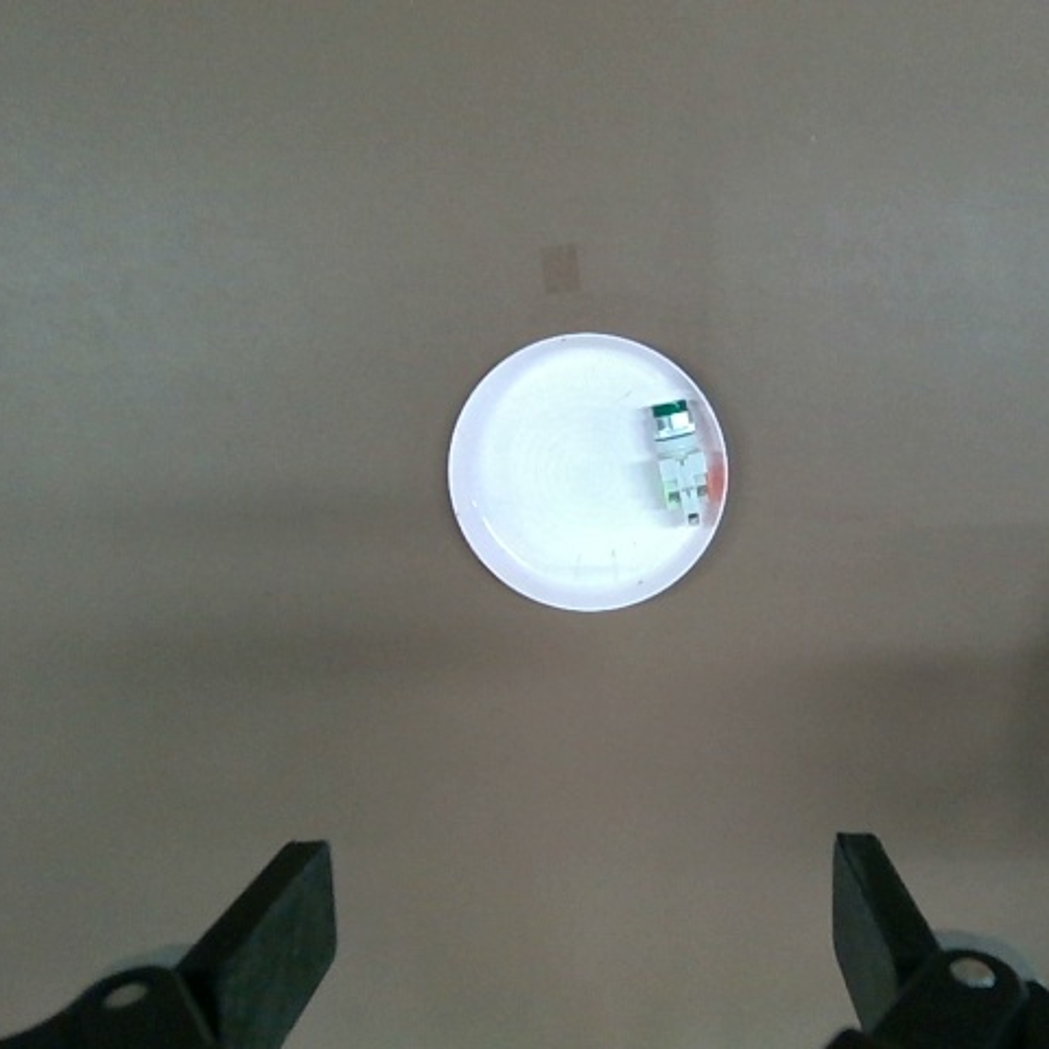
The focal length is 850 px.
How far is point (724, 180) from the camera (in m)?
0.545
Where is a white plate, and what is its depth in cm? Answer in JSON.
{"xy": [551, 468], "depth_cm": 57.4}
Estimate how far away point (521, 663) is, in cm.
60.3
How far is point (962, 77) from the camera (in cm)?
53.6
